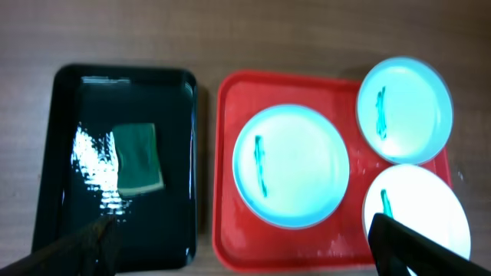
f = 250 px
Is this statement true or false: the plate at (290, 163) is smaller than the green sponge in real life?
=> false
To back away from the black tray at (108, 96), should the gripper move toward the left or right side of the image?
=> right
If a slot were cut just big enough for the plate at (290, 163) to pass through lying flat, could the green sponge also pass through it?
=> yes
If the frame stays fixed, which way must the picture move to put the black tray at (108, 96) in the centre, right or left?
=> right
